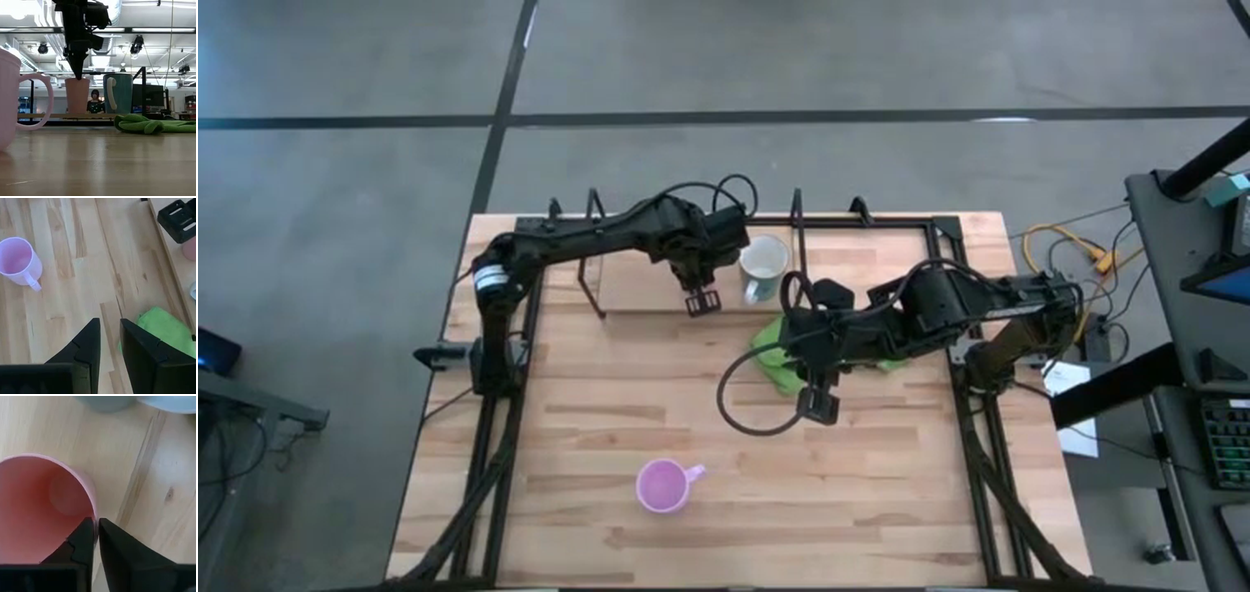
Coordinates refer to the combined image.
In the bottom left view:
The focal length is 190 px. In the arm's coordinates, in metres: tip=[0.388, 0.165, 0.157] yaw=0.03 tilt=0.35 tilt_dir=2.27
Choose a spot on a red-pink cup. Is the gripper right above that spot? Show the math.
Red-pink cup: at (34, 508)
Going straight down, the gripper lands at: (109, 499)
Gap right in the picture ≈ -0.065 m
Gap up in the picture ≈ 0.000 m
Picture right, in the arm's axes = (cos(yaw), sin(yaw)) = (cos(0.03), sin(0.03)) = (1.000, 0.030)
Picture up, in the arm's axes = (-sin(yaw), cos(yaw)) = (-0.030, 1.000)
Move = gap right * picture right + gap up * picture up = -0.065 * (1.000, 0.030) + 0.000 * (-0.030, 1.000) = (-0.065, -0.002) m
New position = tip + move = (0.388, 0.165) + (-0.065, -0.002) = (0.323, 0.163) m
Length of the move = sqrt((-0.065)^2 + (-0.002)^2) = 0.065 m
Lined up (within 0.02 m)? 0.065 >= 0.02, so no
